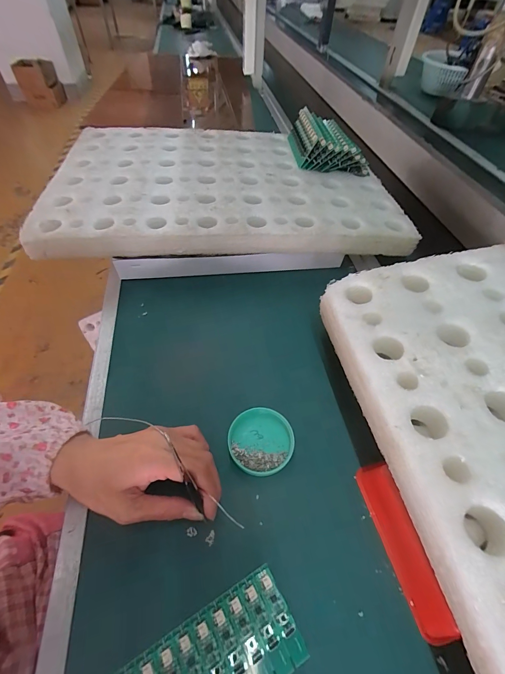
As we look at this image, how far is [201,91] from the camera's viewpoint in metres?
1.824

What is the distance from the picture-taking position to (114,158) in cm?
53.4

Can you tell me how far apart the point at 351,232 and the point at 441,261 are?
0.142 metres

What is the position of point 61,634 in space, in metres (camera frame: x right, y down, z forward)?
(-0.194, 0.303, 0.311)

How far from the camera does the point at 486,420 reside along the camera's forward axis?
227mm

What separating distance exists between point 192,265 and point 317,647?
0.426m

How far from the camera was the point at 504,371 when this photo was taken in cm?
24.7

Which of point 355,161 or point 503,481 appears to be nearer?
point 503,481

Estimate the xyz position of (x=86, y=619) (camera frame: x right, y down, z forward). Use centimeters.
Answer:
(-12.6, 21.3, 23.1)

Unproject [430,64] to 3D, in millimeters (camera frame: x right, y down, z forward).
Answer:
(596, -914, 1025)

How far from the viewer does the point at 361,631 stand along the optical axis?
0.767ft

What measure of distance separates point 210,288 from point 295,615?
15.28 inches

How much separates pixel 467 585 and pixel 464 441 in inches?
3.35

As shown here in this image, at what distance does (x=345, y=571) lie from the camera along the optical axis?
0.836 feet

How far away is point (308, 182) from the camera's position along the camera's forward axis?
0.528m

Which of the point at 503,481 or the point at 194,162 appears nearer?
the point at 503,481

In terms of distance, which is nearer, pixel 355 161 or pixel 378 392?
pixel 378 392

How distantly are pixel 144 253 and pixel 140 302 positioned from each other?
0.068m

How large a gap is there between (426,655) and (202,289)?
44.6 centimetres

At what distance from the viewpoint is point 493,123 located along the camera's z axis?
0.865m

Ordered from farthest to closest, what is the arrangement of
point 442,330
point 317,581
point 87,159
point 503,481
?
point 87,159 > point 442,330 > point 317,581 > point 503,481

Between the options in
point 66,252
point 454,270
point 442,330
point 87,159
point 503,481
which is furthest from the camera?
point 87,159

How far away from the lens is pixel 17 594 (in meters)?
0.314
